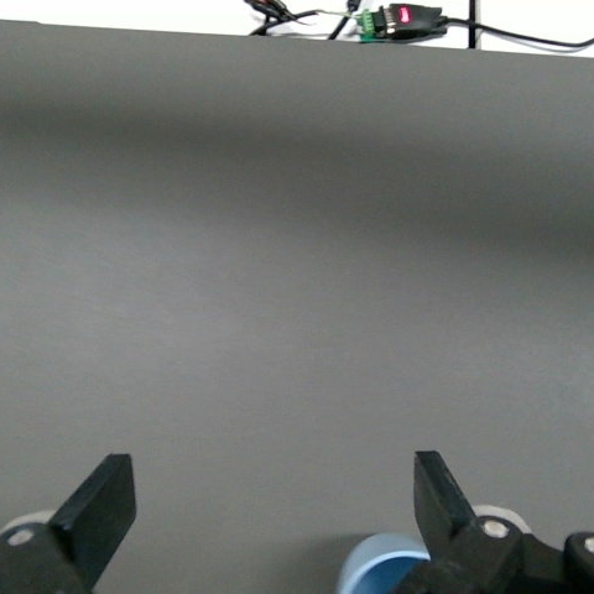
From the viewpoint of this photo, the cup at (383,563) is 12.0 inches away.
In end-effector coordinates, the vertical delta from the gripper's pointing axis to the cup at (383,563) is 4.6 inches down.
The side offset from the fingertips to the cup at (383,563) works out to 2.3 inches to the right.
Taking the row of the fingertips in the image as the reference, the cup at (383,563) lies below it.
